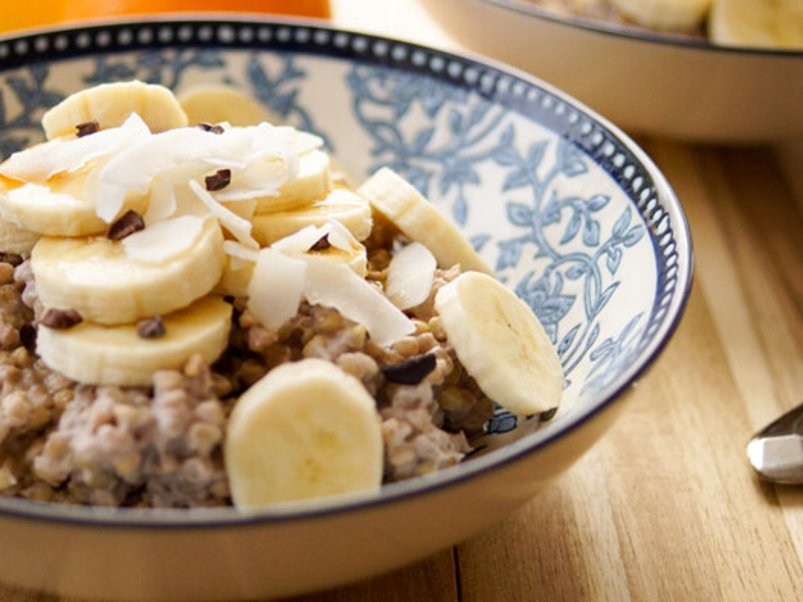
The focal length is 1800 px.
If you measured the banana slice at (138, 344) with a tape, what would you get along its longest side? Answer: 3.3 cm
How far does the buckwheat porridge at (203, 320) sit from the shaved coconut at (200, 153)? Answer: 3.5 cm
